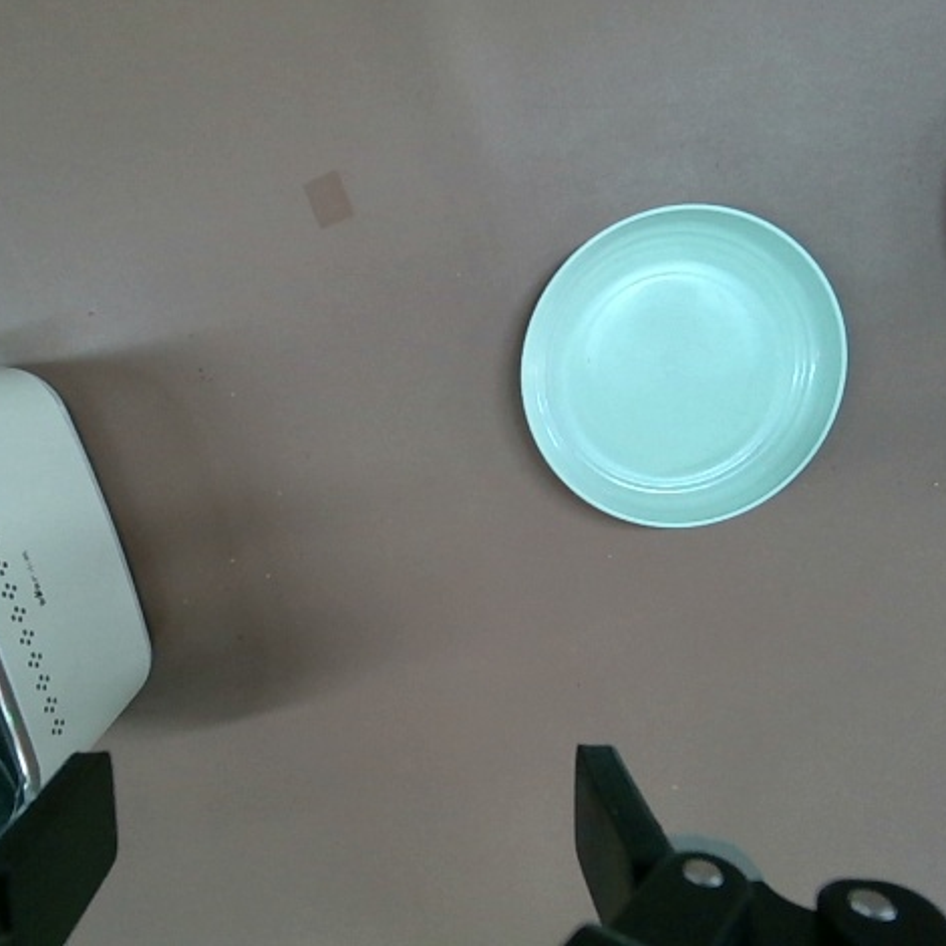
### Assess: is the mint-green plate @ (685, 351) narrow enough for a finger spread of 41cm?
yes

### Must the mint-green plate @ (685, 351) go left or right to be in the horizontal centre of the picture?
left

